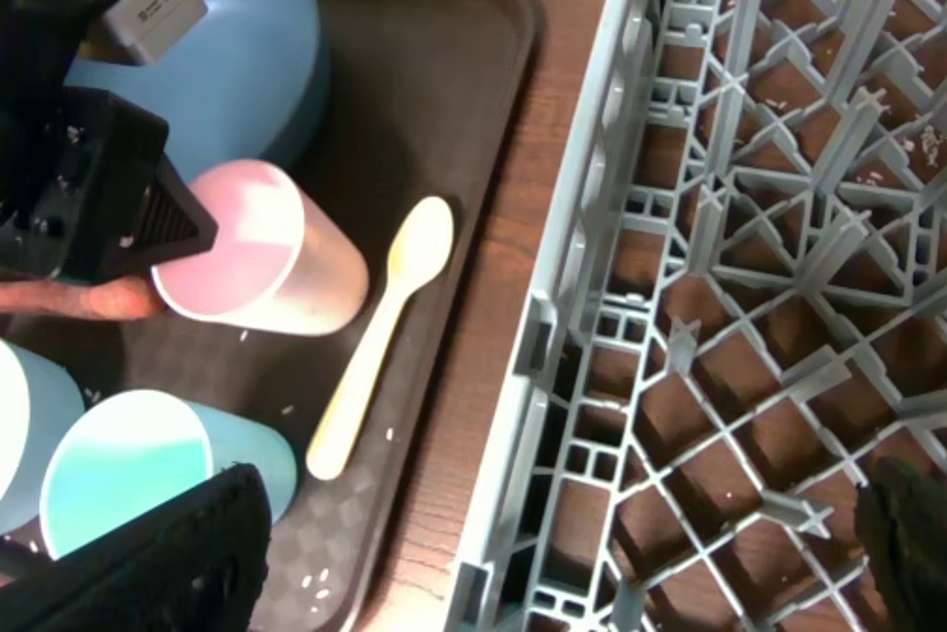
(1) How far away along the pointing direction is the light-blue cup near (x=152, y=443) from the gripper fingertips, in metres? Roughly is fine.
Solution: 0.15 m along the approach axis.
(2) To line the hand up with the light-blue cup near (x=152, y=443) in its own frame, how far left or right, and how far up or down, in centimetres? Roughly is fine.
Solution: You'd move 18 cm to the left and 10 cm down.
